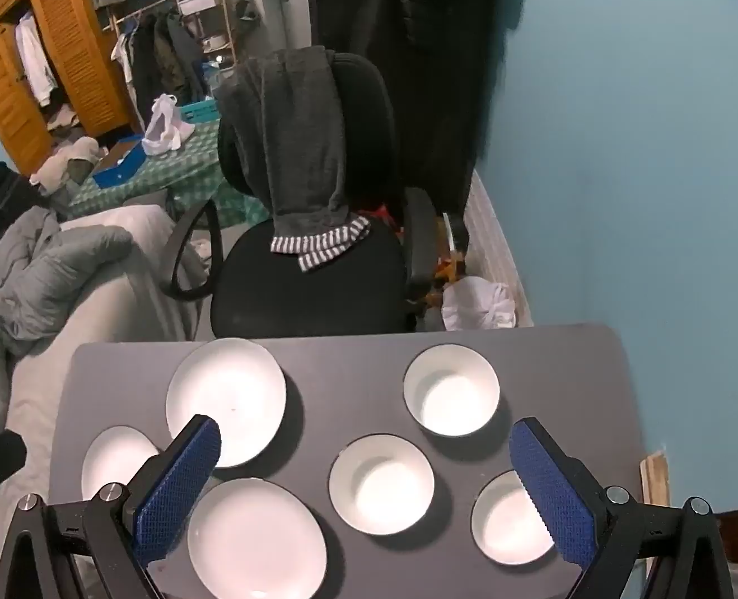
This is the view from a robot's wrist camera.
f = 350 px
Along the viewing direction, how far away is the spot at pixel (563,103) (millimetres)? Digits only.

486

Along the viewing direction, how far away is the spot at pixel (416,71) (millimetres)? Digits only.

750

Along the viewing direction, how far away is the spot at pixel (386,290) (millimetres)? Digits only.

733

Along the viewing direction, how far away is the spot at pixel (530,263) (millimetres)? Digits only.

740

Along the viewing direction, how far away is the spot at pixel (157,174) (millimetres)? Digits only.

1243

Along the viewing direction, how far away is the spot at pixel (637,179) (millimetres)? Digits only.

348

